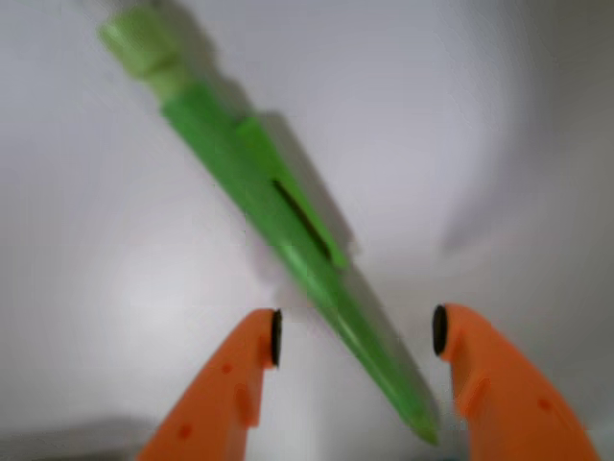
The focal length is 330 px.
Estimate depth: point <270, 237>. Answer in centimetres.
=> 5.7 cm
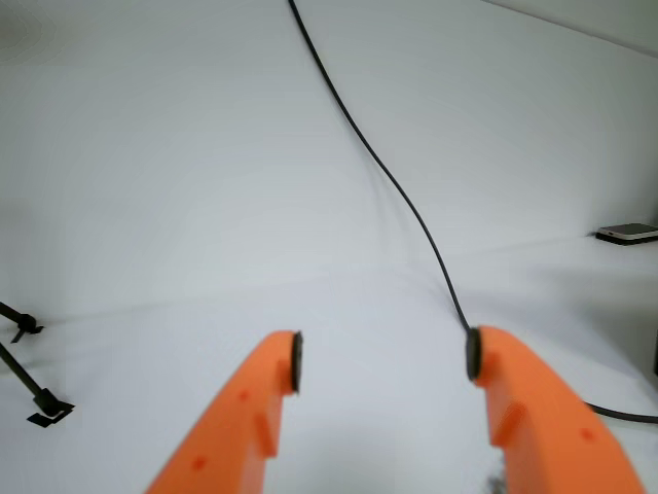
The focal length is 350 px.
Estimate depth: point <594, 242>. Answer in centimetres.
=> 76.7 cm
